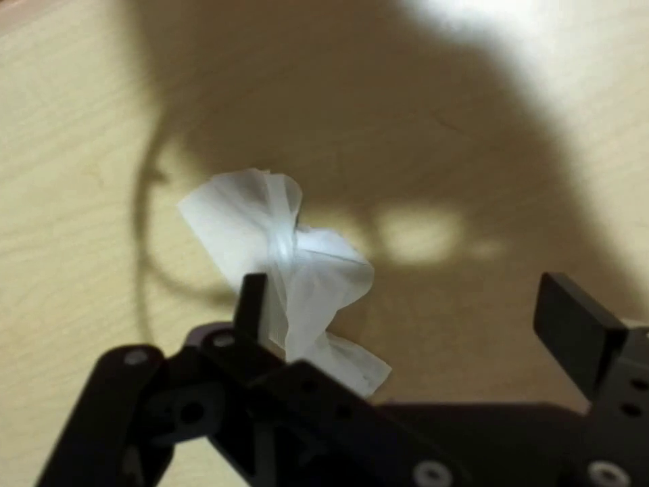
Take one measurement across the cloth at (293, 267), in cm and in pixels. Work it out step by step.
Actual span ≈ 16.1 cm
Edge pixels: (234, 171), (371, 394)
Span in pixels = sqrt((371 - 234)^2 + (394 - 171)^2) = 262 px
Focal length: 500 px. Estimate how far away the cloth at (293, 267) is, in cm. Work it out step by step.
Depth = focal length * actual span / span in pixels = 500 * 16.1 / 262 = 30.7 cm
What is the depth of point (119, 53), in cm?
30.0
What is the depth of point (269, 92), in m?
0.29
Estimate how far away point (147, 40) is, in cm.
29.6
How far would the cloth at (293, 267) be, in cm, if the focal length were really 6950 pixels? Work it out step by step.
Depth = focal length * actual span / span in pixels = 6950 * 16.1 / 262 = 427.1 cm
